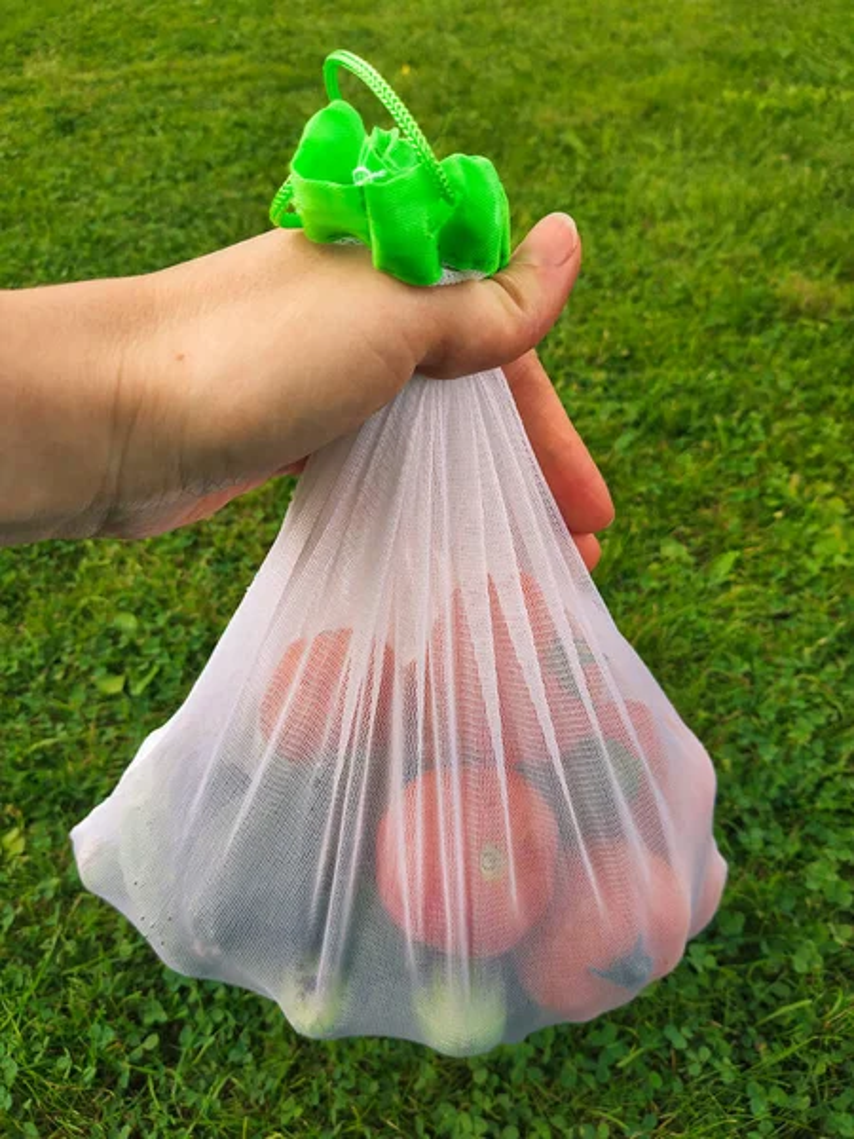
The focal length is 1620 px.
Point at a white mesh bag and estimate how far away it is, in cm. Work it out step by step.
Location: (420, 760)
Edges: (386, 1033), (465, 378)
Span in pixels = sqrt((465 - 386)**2 + (1033 - 378)**2) = 660 px
True span ~ 22.4 cm
Depth = focal length * true span / span in pixels = 1620 * 22.4 / 660 = 55.0 cm
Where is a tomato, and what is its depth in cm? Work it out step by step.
Location: (467, 858)
Edges: (450, 952), (482, 767)
Span in pixels = sqrt((482 - 450)**2 + (952 - 767)**2) = 188 px
True span ~ 6.3 cm
Depth = focal length * true span / span in pixels = 1620 * 6.3 / 188 = 54.3 cm
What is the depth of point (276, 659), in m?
0.538
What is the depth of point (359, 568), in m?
0.512
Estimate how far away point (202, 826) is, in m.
0.577
